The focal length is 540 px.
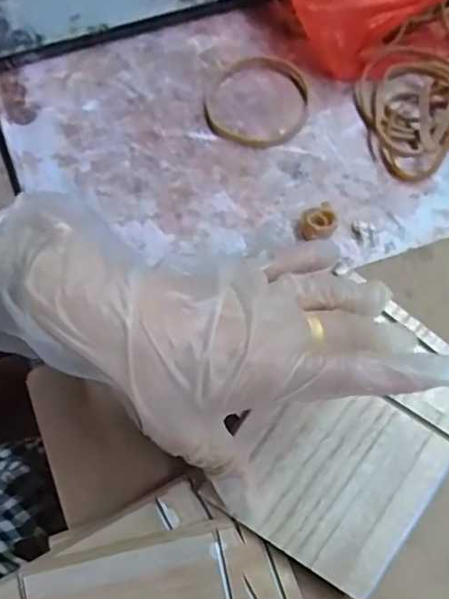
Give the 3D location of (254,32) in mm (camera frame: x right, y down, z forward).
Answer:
(21, -171, 432)

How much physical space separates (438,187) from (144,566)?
295 millimetres

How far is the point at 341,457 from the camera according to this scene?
278 millimetres

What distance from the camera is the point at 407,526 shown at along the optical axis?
263 millimetres

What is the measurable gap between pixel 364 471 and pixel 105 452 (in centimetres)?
15.0

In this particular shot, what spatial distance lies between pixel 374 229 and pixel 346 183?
37 millimetres

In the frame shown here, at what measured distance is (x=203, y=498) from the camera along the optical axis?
0.273 m

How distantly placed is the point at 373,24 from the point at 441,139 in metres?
0.078

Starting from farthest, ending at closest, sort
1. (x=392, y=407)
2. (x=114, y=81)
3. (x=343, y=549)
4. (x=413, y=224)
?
(x=114, y=81) → (x=413, y=224) → (x=392, y=407) → (x=343, y=549)

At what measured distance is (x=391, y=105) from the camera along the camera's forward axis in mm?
393

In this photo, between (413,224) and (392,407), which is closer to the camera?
(392,407)

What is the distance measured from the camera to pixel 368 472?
27.5 cm

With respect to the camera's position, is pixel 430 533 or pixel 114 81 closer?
pixel 430 533

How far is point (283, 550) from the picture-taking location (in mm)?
262

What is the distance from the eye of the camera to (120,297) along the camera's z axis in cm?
22.8

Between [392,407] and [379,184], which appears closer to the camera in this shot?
[392,407]

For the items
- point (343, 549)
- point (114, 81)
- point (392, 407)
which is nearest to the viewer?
point (343, 549)

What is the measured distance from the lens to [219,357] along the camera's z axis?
226 millimetres

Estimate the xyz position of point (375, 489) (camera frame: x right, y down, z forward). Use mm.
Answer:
(81, 102, 271)

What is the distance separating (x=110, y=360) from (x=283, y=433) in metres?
0.110

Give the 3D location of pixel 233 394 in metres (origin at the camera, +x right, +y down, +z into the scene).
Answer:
(0.004, 0.043, 0.231)

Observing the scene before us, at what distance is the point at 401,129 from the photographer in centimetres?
38.7

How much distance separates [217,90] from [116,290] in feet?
0.729
